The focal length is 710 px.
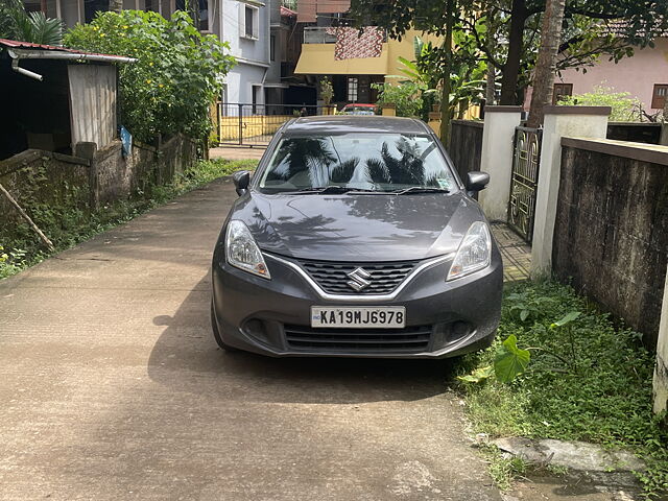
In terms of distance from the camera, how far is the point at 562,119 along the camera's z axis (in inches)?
258

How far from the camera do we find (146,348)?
5.20m

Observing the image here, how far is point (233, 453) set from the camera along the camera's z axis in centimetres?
360

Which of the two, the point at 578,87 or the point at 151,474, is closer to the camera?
the point at 151,474

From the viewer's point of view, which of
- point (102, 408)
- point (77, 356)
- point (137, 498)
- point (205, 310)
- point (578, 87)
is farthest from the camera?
point (578, 87)

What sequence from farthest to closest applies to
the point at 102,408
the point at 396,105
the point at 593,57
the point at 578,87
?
the point at 578,87 → the point at 396,105 → the point at 593,57 → the point at 102,408

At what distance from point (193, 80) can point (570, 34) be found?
42.5 ft

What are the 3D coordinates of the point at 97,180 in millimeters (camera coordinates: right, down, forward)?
(-3558, -1060, 10703)

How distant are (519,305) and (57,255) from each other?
5.32m

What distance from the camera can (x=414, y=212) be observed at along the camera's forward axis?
4961 mm

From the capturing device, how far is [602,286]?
5.43 metres

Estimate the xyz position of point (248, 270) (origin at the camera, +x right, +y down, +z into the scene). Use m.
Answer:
(-0.54, 0.13, 4.51)

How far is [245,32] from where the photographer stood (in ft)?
108

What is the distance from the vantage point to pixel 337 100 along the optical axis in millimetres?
37000

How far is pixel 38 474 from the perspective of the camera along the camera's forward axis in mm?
3396

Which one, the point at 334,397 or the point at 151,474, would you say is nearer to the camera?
the point at 151,474

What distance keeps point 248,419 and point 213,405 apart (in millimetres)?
295

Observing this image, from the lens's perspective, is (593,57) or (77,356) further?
(593,57)

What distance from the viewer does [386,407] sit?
4223 mm

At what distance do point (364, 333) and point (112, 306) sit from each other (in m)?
2.84

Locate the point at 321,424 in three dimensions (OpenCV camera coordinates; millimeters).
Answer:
(-67, 969, 3965)

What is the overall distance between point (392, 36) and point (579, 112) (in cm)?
736

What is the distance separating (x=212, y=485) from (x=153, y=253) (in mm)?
5427
